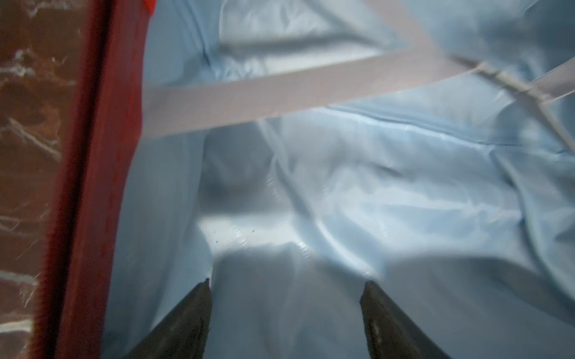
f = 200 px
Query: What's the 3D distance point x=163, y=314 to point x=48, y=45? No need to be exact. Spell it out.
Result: Two hundred twenty millimetres
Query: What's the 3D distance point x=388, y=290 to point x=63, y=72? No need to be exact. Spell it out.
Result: Three hundred forty-two millimetres
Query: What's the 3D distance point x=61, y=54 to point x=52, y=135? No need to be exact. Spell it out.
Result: Sixty-three millimetres
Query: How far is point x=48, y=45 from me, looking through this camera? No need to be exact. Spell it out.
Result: One hundred sixty-two millimetres
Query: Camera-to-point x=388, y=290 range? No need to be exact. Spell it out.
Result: Two hundred two millimetres
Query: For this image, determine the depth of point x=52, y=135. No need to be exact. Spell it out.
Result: One hundred fifty-nine millimetres
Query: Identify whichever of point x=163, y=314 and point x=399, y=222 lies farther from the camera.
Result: Point x=399, y=222
